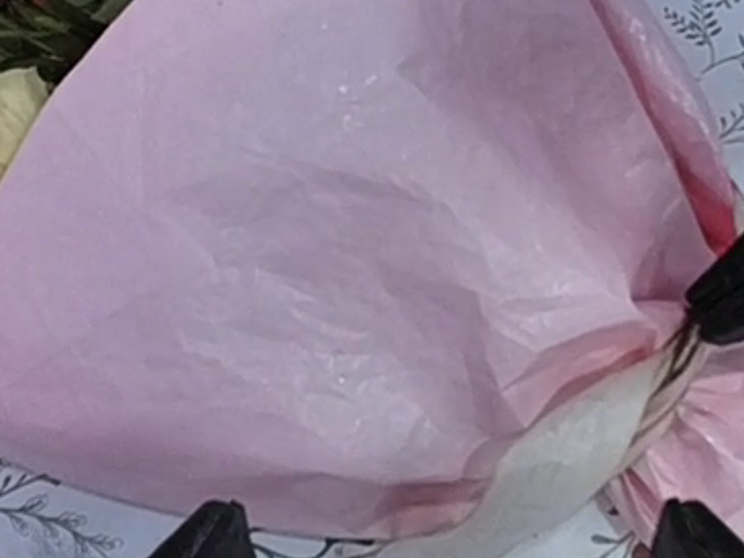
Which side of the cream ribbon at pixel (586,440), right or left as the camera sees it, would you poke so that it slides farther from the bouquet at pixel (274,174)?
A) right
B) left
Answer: B
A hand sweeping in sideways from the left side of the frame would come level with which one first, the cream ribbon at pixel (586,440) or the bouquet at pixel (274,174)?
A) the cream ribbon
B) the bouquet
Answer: B
